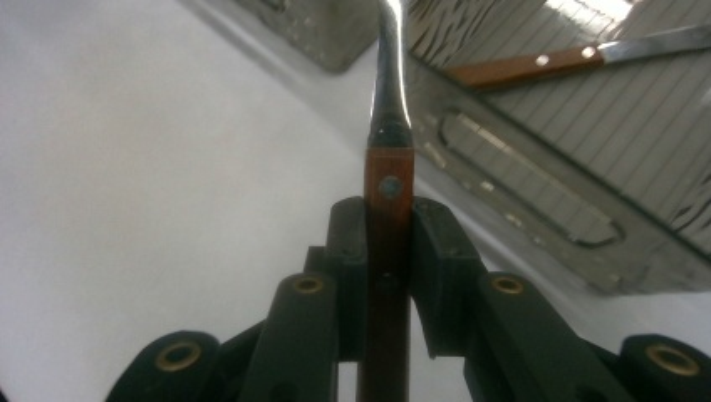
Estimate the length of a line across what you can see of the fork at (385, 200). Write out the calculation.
Physical span ≈ 1.1 cm
Endpoints: (364, 200), (411, 201)
Span in the image = √((411 - 364)² + (201 - 200)²) = 47 px
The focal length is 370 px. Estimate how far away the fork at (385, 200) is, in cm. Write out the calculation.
Depth = focal length · physical span / span in the image = 370 · 1.1 / 47 = 8.7 cm
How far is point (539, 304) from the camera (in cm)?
6.3
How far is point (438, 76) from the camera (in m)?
0.136
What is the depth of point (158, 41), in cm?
24.4
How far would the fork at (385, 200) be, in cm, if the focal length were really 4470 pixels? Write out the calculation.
Depth = focal length · physical span / span in the image = 4470 · 1.1 / 47 = 104.6 cm
